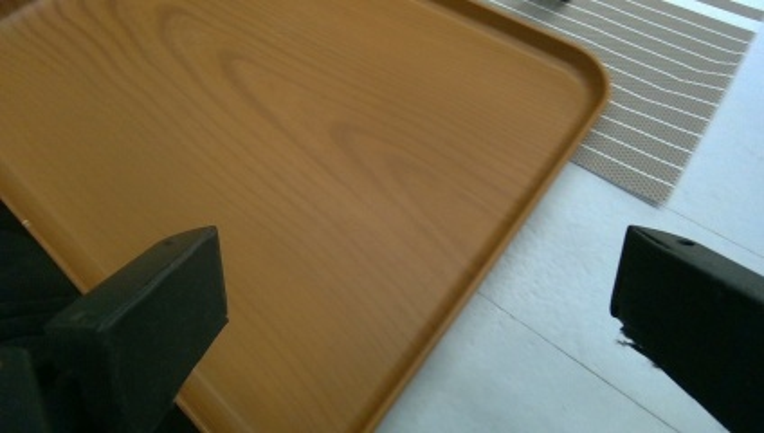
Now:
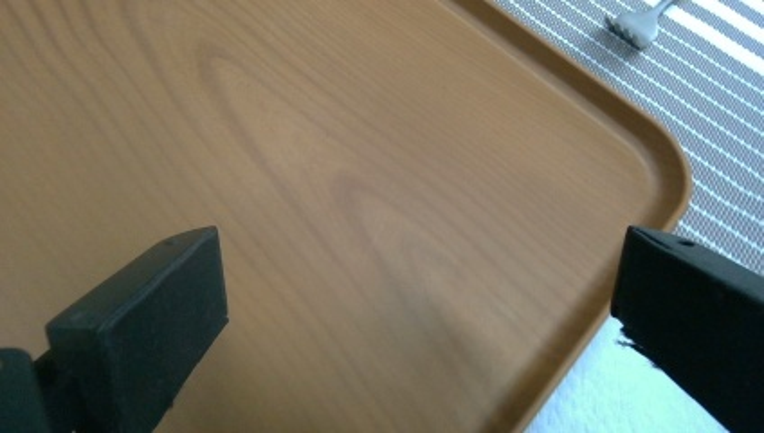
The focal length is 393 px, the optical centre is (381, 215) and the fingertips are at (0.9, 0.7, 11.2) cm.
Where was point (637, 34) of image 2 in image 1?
out of view
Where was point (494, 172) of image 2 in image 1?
[456, 105]
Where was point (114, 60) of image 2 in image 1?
[160, 72]
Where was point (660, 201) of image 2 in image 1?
[590, 105]
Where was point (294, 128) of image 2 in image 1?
[298, 97]
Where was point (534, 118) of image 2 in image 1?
[483, 63]
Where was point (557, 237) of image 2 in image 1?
[510, 142]
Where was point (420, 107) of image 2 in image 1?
[393, 69]
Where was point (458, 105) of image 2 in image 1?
[422, 63]
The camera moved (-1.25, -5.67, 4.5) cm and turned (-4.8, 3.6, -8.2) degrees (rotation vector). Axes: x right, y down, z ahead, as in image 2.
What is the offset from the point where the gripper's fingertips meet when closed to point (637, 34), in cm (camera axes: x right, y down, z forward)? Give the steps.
Match in image 1: out of view, so can't triangulate
Depth ≈ 21.2 cm
Right of the camera ≈ 14.0 cm
Down from the camera ≈ -9.9 cm
Offset = (right, down, depth) − fingertips = (14.0, -9.9, 21.2) − (0.9, 0.7, 11.2) = (13.1, -10.6, 10.0) cm
If I closed now, would that point be between the fingertips? no
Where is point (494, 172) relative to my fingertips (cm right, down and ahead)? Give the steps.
Match in image 1: (456, 105)
Lens distortion: small
Without the rotation = (456, 105) rotated by (4.8, -3.6, 8.2) degrees = (450, 81)
Parallax in y = 81 − 172 = -91 px
Pixels from centre = 81 − 215 = -134 px
Depth = (focal length × move down − pixels from centre × move ahead) / parallax = (393 × (-5.67) − (-134) × 4.5) / (-91) = (-2228.31 − (-603)) / (-91) = -1625.31 / (-91) = 17.9 cm
Right of the camera = (x − centre x) × depth / focal length = (494 − 381) × 17.9 / 393 = 5.1 cm
Down from the camera = (y − centre y) × depth / focal length = (172 − 215) × 17.9 / 393 = -2.0 cm
Offset = (right, down, depth) − fingertips = (5.1, -2.0, 17.9) − (0.9, 0.7, 11.2) = (4.2, -2.7, 6.7) cm
If I closed now, would that point be between the fingertips? no
